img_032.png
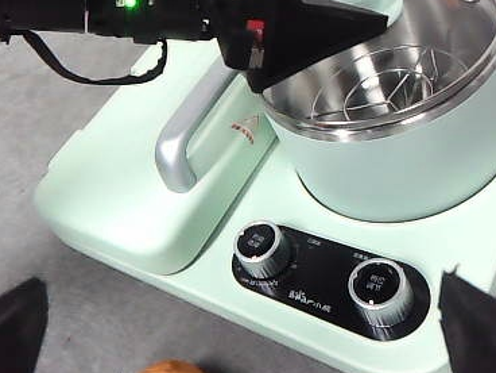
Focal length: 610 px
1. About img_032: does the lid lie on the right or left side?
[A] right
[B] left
[A] right
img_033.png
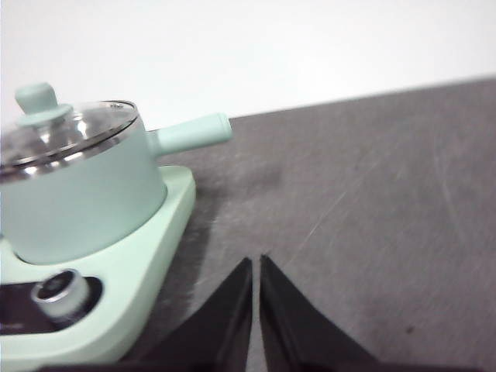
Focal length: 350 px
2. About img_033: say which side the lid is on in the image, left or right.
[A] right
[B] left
[B] left
